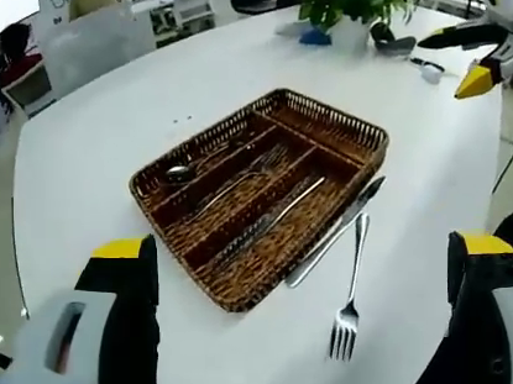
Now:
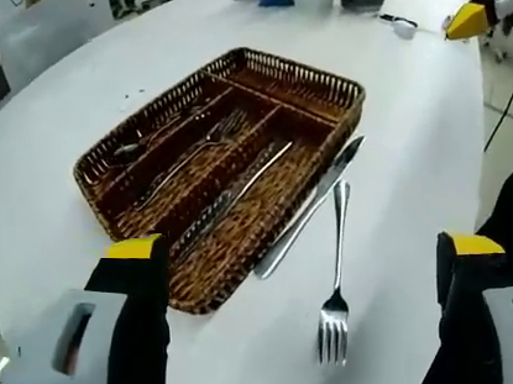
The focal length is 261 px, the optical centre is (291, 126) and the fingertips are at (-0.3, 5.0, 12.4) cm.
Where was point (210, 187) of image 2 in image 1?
[253, 210]
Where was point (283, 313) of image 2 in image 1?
[307, 316]
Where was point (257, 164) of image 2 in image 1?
[293, 194]
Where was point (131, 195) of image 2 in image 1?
[182, 210]
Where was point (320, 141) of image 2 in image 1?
[348, 179]
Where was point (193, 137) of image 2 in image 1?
[238, 166]
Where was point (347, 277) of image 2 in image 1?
[361, 292]
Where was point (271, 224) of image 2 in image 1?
[303, 243]
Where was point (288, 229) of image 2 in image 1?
[316, 249]
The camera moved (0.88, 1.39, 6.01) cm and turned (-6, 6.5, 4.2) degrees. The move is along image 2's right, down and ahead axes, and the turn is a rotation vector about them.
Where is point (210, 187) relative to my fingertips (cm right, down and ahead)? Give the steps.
In image 1: (253, 210)
Lens distortion: too large to triangulate
Depth ≈ 26.9 cm
Right of the camera ≈ -8.7 cm
Down from the camera ≈ 6.6 cm
From the fingertips = (right, down, depth) - fingertips = (-8.7, 6.6, 26.9) - (-0.3, 5.0, 12.4) = (-8.4, 1.6, 14.5) cm
Between the fingers? no
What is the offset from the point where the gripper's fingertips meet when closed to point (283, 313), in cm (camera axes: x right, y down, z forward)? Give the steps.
In image 1: (307, 316)
Lens distortion: too large to triangulate
Depth ≈ 19.4 cm
Right of the camera ≈ -0.7 cm
Down from the camera ≈ 17.0 cm
From the fingertips = (right, down, depth) - fingertips = (-0.7, 17.0, 19.4) - (-0.3, 5.0, 12.4) = (-0.4, 12.0, 7.0) cm
Between the fingers? no
